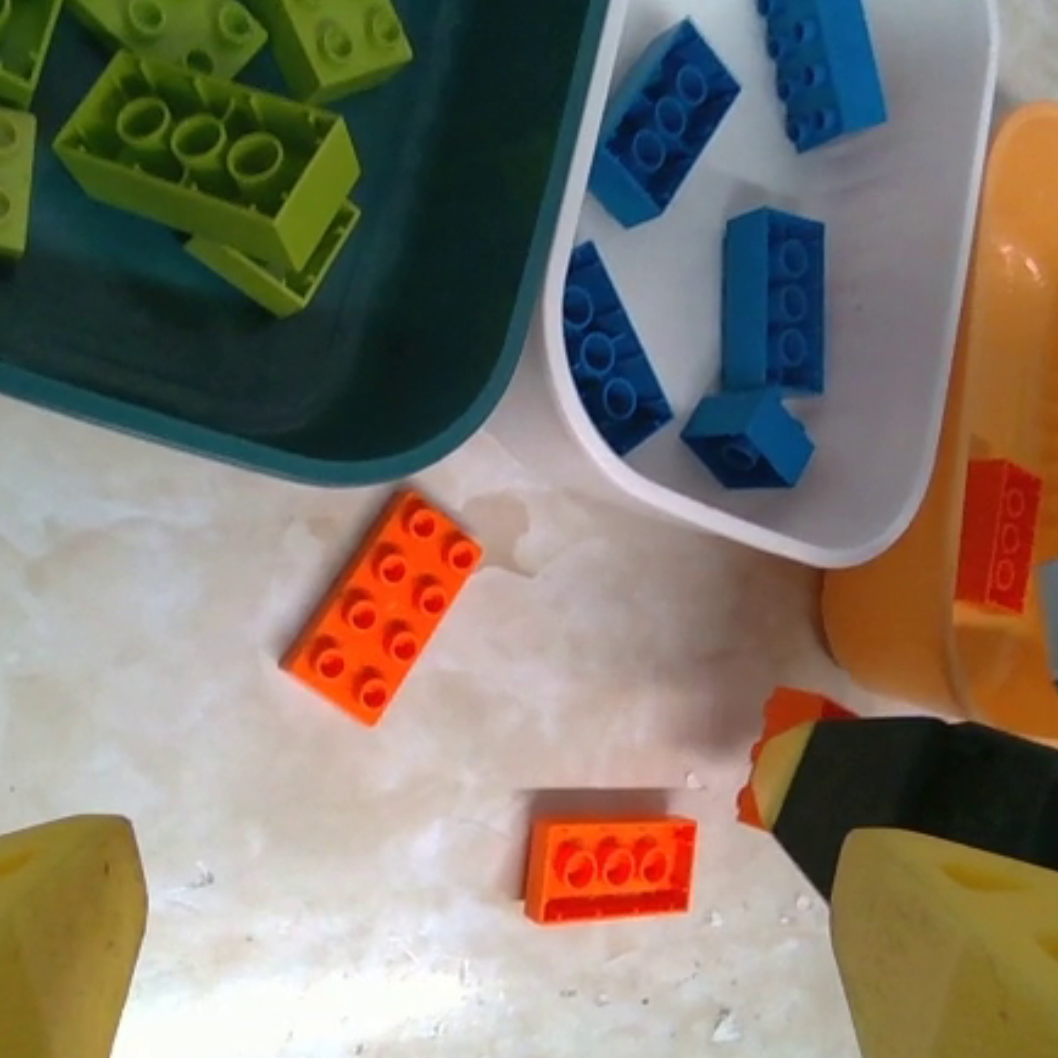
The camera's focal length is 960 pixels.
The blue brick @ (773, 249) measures 3.8 cm across.
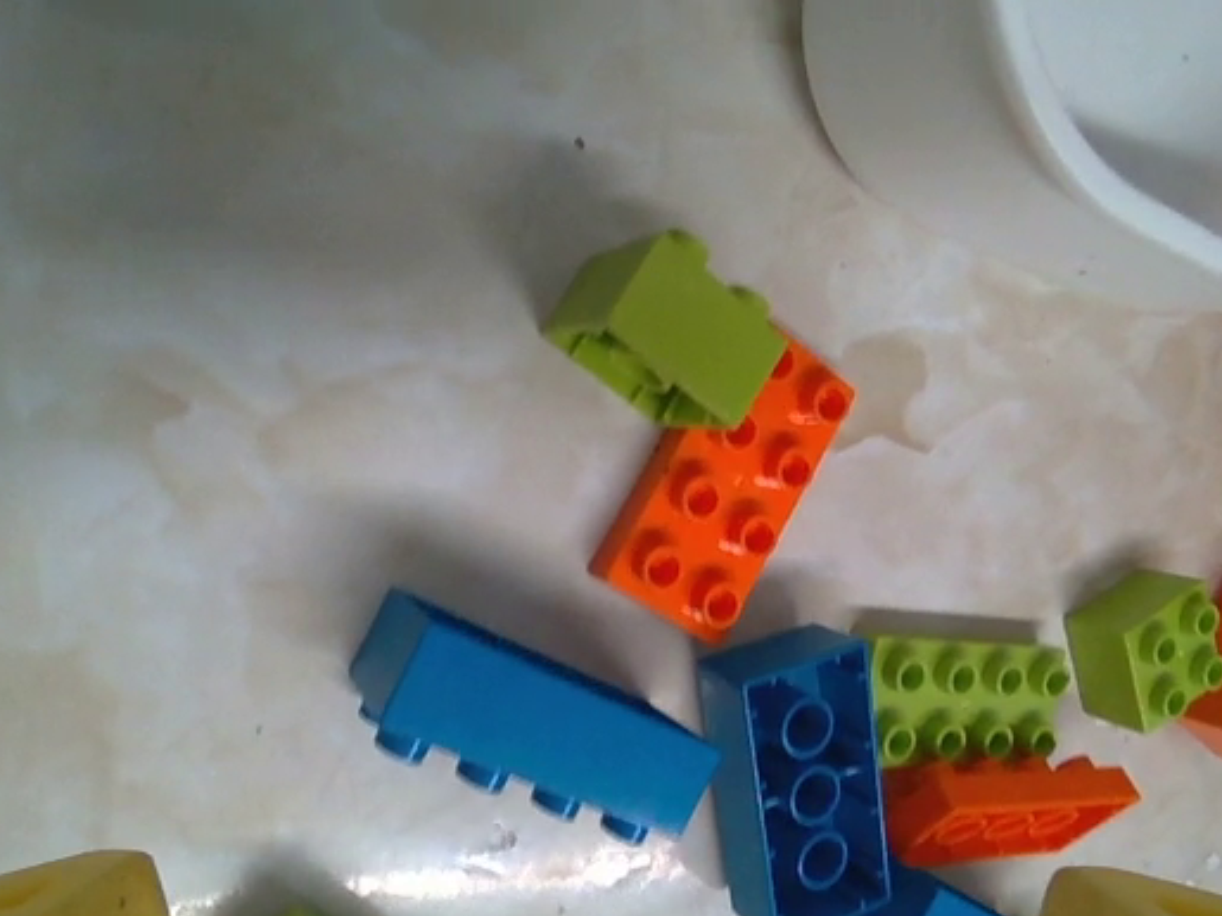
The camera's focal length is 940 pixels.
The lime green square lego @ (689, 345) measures 4.1 cm across.
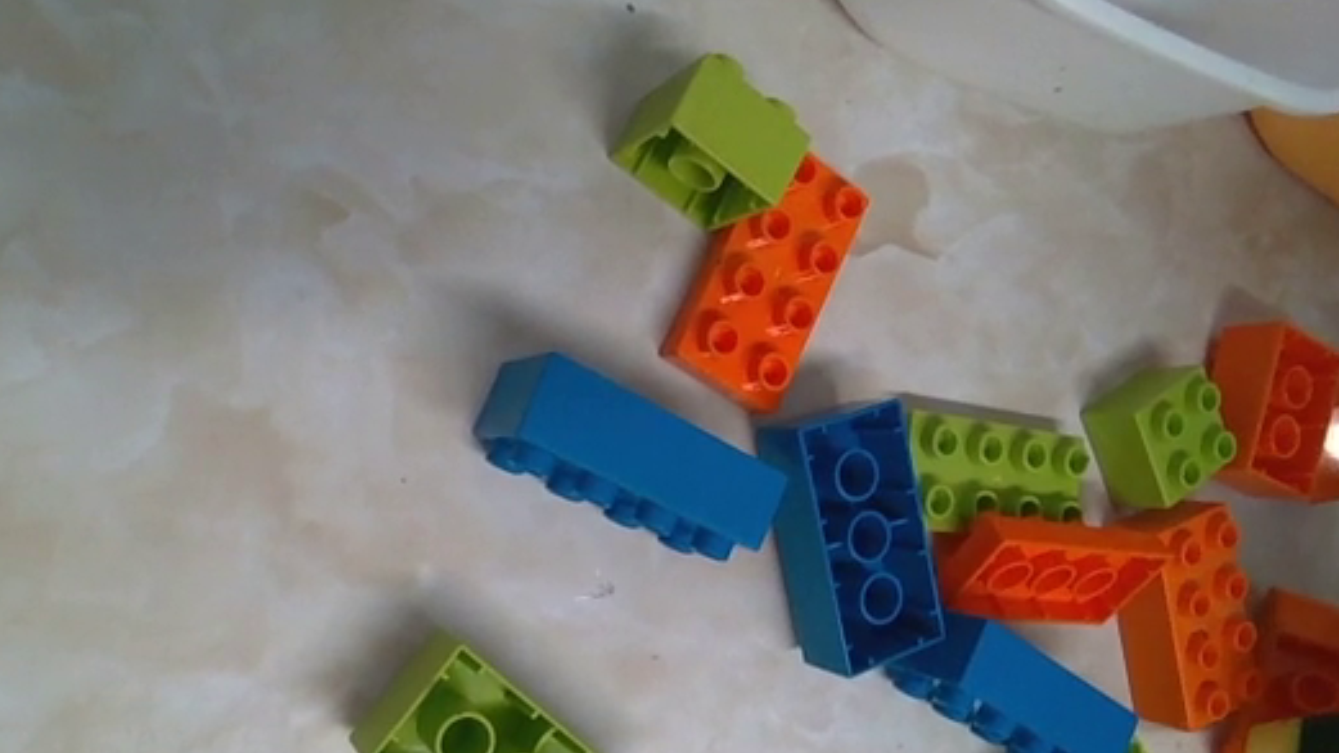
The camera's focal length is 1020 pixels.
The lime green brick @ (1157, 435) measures 3.7 cm across.
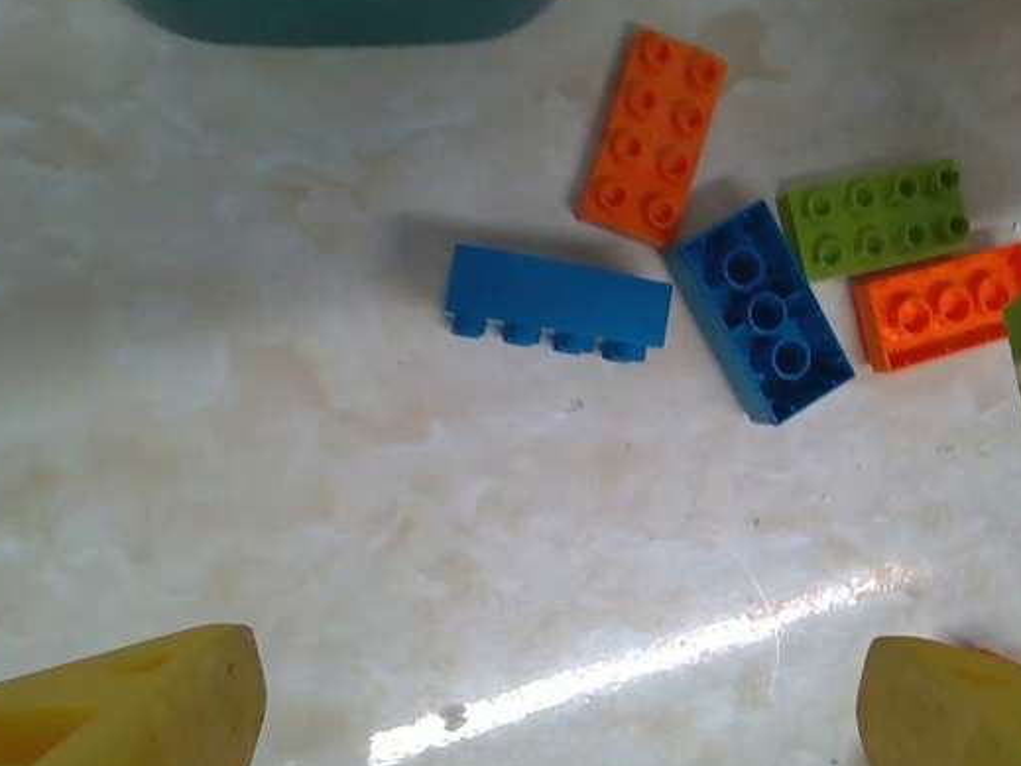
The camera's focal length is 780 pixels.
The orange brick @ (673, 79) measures 3.1 cm across.
